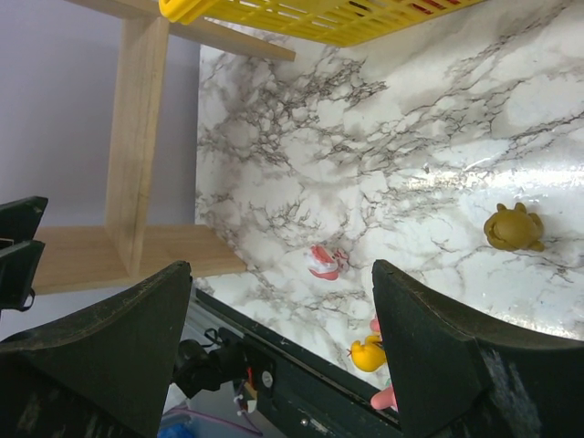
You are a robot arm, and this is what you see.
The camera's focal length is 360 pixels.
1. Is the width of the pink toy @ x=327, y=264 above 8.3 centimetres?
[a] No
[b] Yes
[a]
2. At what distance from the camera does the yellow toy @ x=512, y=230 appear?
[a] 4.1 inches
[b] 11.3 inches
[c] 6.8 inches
[b]
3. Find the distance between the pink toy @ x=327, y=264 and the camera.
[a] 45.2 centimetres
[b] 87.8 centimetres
[a]
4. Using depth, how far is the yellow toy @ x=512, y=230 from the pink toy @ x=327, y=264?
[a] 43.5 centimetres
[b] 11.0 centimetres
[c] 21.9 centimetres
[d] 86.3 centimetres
[c]
